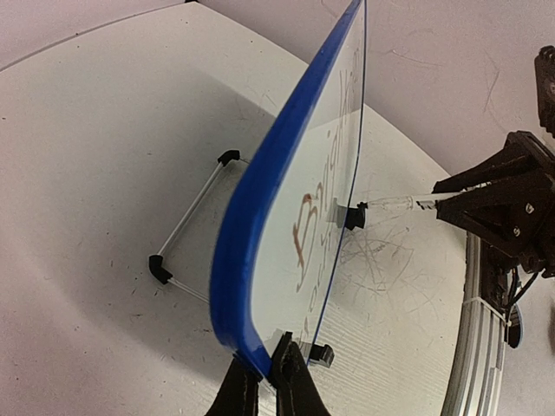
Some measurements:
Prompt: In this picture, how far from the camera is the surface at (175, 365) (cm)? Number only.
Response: 19.3

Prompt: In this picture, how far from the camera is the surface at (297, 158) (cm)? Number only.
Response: 6.3

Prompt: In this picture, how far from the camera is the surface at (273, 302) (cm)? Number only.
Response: 6.2

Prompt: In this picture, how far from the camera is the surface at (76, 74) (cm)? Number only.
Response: 30.6

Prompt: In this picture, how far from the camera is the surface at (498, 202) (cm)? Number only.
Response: 14.7

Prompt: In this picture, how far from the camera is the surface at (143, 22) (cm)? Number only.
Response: 41.9

